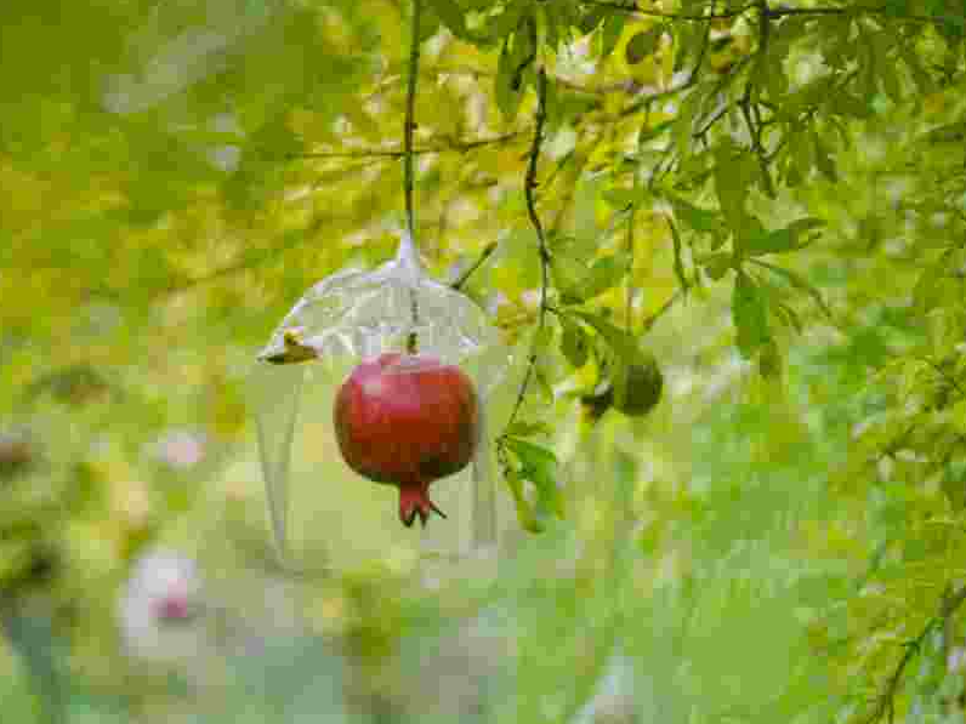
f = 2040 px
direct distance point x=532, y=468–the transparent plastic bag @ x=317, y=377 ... 0.2 m
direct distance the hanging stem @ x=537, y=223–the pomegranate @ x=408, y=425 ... 0.2 m
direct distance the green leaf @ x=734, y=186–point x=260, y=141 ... 0.4 m
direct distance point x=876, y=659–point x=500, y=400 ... 0.4 m
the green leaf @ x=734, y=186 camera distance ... 1.3 m
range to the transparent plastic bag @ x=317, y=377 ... 1.4 m
